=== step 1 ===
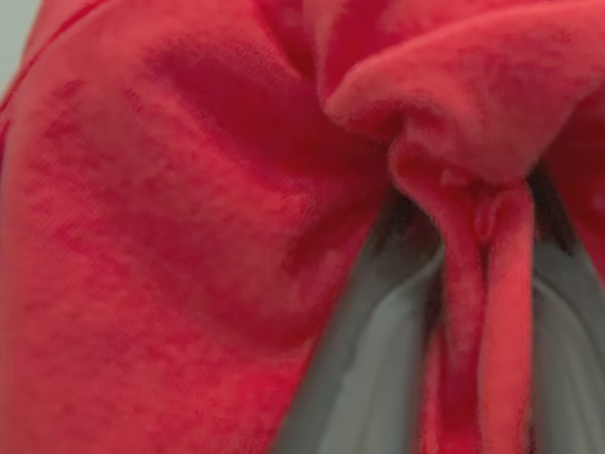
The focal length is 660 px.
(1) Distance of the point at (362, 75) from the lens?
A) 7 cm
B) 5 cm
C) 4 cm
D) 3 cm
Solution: A)
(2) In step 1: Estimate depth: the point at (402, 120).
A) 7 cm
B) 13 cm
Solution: A)
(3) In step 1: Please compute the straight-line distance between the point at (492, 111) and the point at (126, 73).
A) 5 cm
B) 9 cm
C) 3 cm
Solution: A)
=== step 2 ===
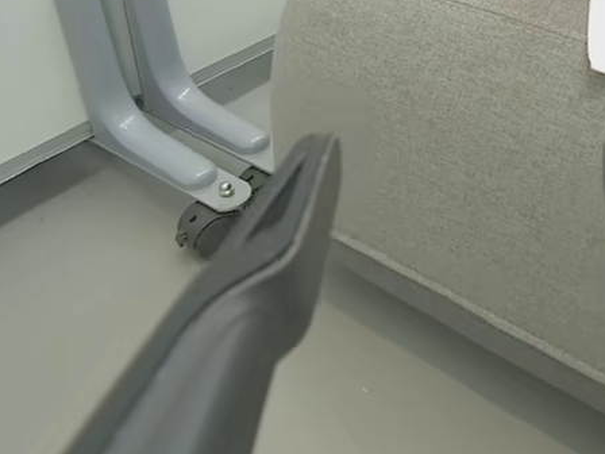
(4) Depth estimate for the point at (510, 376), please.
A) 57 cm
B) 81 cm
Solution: A)
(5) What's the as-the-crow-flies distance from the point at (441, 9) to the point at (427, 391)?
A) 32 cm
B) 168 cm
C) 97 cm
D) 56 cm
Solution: A)
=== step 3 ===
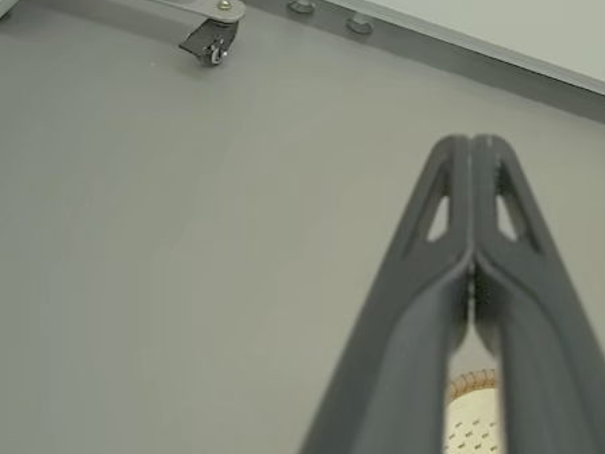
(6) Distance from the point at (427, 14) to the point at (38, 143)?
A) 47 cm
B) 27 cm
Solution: A)
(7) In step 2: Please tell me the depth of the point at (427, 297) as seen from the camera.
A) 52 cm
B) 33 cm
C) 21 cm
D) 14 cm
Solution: A)
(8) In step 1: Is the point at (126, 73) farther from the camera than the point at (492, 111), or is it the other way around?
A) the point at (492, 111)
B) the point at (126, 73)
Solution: B)
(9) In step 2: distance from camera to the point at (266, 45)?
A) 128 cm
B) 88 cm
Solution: B)
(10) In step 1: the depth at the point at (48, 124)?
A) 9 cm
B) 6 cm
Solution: A)
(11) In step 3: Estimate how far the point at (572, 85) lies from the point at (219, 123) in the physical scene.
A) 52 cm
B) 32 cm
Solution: A)
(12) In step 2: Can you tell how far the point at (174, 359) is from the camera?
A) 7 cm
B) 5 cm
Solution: A)
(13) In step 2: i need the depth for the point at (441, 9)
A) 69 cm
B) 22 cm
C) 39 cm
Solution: C)
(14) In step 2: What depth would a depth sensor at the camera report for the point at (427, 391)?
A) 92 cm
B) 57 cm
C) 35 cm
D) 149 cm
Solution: B)
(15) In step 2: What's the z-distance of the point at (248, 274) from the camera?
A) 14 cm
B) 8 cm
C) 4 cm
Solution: B)
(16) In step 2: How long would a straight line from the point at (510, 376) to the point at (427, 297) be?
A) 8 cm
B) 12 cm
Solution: B)
